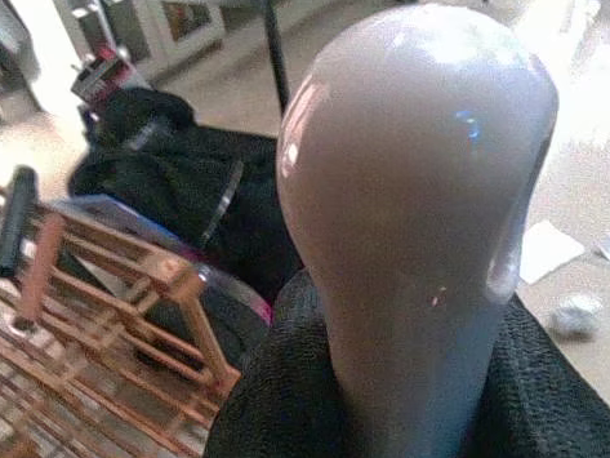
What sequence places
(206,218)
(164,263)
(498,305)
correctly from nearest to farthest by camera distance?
(498,305) < (164,263) < (206,218)

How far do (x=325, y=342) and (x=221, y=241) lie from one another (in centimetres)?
75.4

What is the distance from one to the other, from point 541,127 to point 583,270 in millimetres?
1033

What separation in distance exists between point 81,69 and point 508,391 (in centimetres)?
128.1

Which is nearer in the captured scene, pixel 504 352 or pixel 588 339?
pixel 504 352

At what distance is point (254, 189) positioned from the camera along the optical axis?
0.83 metres

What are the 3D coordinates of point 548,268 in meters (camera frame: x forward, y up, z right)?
(0.975, -0.077, 0.468)

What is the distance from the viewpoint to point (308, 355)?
0.219 feet

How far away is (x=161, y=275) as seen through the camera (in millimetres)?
482

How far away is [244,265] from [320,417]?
0.78 meters

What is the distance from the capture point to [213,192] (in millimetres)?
825

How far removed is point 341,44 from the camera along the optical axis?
6.6 cm

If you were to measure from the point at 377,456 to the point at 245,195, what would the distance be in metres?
0.77

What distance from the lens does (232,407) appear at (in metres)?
0.07

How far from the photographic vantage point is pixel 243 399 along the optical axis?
6.6cm

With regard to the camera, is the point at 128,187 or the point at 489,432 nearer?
the point at 489,432

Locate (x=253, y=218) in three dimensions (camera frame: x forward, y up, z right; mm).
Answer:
(810, 14, -77)

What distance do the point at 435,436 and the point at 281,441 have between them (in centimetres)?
1.8

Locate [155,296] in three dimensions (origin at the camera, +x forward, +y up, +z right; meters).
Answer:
(0.492, -0.062, -0.136)

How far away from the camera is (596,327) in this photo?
2.832 ft

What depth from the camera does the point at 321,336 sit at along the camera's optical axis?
68 mm

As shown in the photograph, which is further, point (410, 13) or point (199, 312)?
point (199, 312)

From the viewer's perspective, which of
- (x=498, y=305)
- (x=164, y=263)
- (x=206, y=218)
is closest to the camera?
(x=498, y=305)
